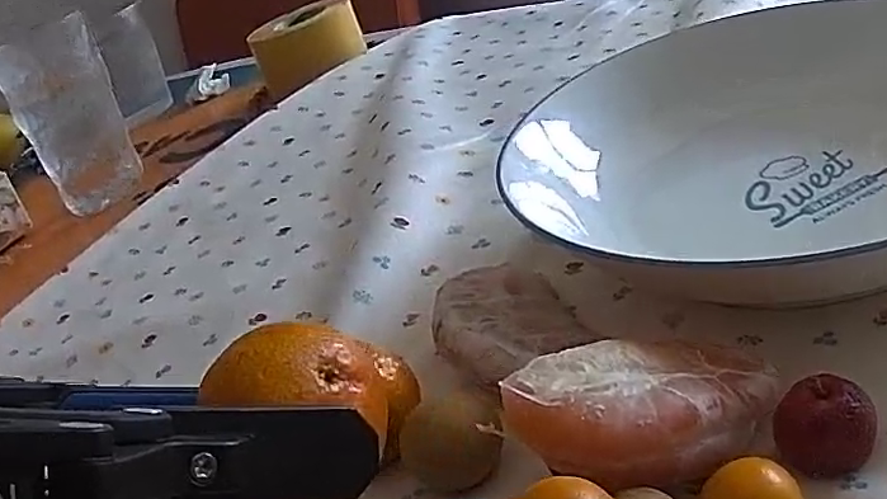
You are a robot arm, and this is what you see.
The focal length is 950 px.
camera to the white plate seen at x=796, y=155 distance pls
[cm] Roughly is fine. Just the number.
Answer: 35
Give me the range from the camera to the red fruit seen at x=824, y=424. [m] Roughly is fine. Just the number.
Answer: 0.21
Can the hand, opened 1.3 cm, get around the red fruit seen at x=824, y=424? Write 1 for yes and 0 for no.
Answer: 0
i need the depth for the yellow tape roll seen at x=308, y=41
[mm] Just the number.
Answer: 621
